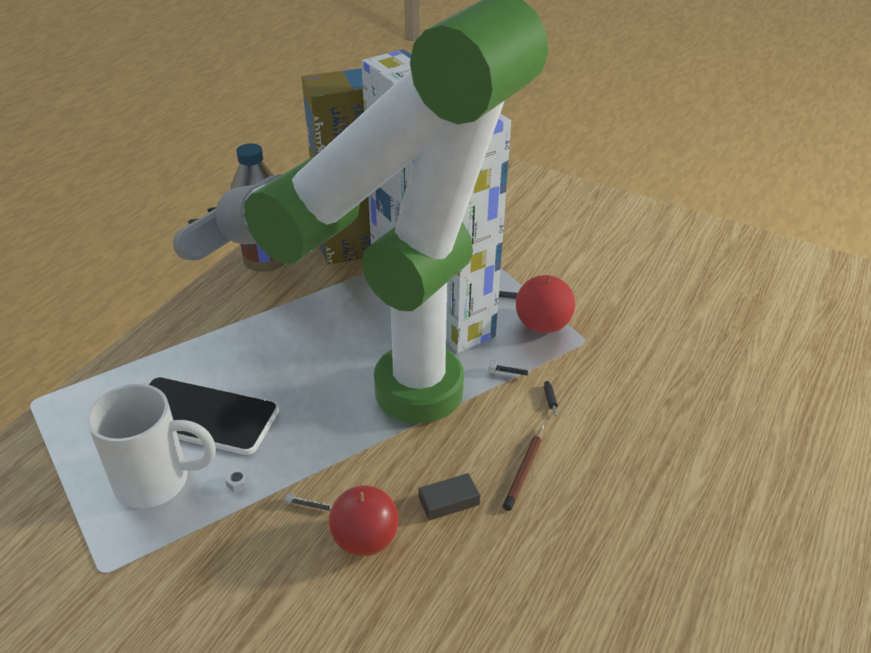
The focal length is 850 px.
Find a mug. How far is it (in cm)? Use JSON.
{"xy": [147, 454], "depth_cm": 76.2}
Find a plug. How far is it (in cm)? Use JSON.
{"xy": [550, 397], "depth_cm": 90.8}
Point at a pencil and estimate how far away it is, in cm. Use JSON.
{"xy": [522, 471], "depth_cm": 83.2}
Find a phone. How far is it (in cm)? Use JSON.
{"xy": [219, 414], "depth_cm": 88.5}
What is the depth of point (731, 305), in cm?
104.2
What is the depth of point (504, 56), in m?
0.60
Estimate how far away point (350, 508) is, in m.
0.74
